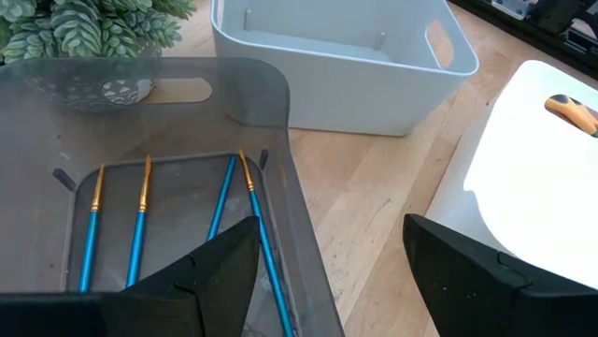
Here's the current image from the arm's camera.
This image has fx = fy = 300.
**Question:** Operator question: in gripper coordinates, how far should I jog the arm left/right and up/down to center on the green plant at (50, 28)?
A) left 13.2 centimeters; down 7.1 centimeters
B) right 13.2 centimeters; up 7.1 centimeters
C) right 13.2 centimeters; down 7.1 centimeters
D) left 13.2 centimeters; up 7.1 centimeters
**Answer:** D

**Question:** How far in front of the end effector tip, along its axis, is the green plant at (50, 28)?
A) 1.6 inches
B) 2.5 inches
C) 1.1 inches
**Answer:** B

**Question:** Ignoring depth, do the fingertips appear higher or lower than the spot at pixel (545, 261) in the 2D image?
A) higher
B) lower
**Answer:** A

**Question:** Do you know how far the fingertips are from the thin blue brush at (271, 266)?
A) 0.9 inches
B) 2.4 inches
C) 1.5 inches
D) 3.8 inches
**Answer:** D

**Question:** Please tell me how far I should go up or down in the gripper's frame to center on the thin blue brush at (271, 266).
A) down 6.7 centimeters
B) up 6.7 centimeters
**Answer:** A

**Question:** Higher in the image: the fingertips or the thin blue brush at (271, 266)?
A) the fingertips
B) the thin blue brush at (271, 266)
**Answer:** A

